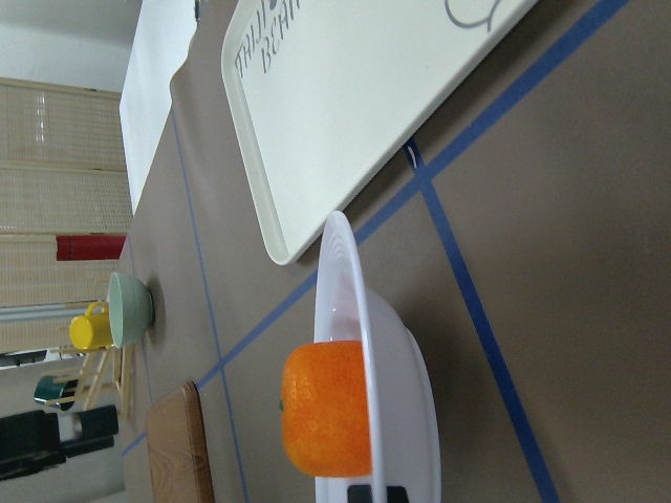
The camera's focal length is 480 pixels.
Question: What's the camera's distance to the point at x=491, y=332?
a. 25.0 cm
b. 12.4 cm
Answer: a.

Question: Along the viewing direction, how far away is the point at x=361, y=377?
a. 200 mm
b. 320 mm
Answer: a.

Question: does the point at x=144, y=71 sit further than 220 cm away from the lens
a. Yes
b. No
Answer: b.

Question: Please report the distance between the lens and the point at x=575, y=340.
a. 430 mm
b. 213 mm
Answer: b.

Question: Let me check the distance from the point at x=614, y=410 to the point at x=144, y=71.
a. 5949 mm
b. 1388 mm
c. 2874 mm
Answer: b.

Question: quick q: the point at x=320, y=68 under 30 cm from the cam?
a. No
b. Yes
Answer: a.

